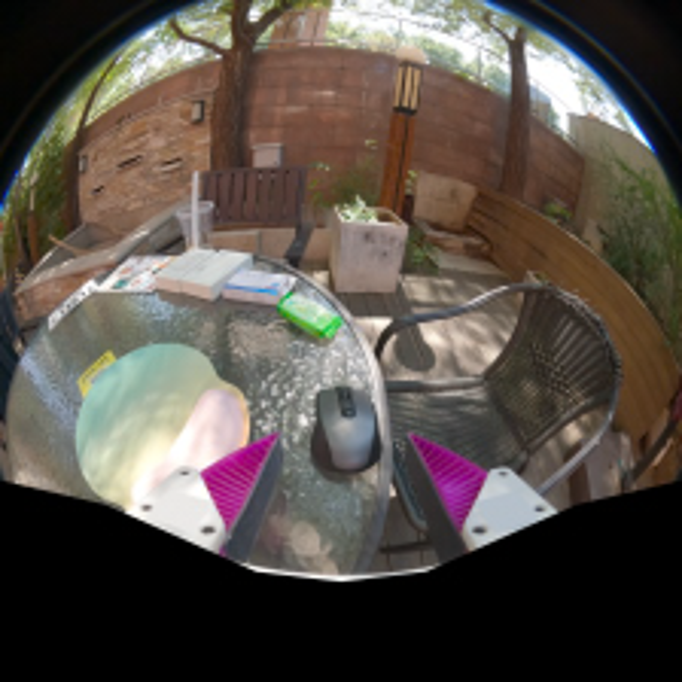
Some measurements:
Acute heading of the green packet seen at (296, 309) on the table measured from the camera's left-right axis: 35°
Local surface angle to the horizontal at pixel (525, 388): 78°
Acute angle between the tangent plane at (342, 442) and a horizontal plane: 19°
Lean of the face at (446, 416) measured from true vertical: 90°
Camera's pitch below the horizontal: 42°
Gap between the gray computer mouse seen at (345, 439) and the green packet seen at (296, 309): 0.095 meters
